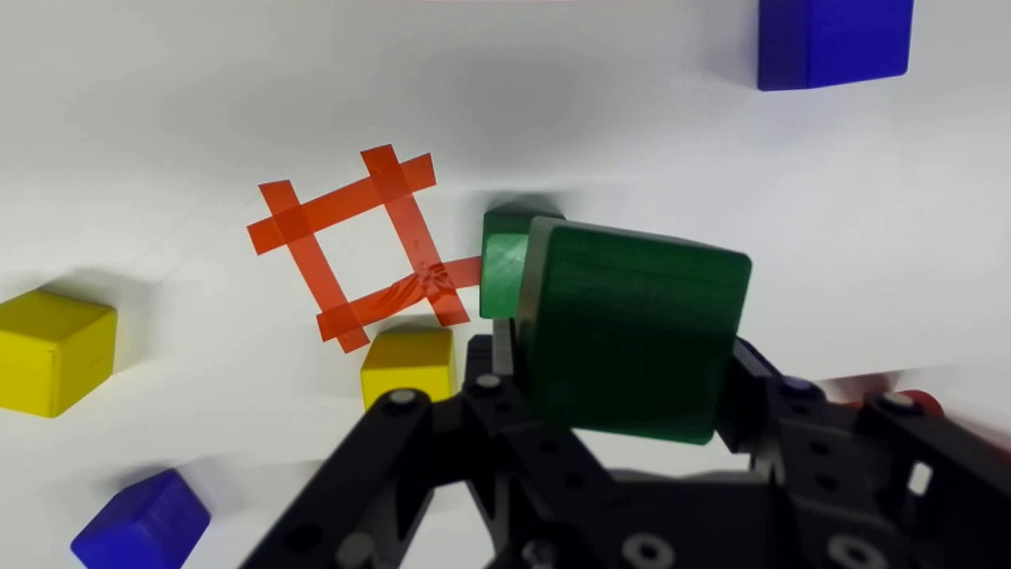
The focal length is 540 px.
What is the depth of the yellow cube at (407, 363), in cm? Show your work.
True size ≈ 5.2 cm
Endpoints: (360, 369), (454, 358)
Apparent size = √((454 − 360)² + (369 − 358)²) = 95 px
Distance = focal length × true size / apparent size = 540 × 5.2 / 95 = 29.6 cm
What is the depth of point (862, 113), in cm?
31.3
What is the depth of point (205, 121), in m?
0.301
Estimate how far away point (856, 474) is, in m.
0.085
